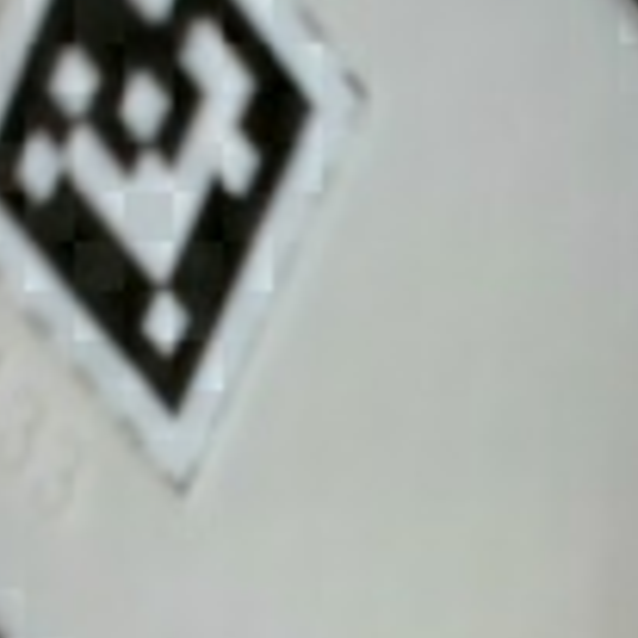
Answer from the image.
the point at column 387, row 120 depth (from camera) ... 78 mm
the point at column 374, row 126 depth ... 78 mm
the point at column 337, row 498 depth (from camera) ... 84 mm
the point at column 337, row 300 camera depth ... 81 mm
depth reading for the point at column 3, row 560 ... 81 mm
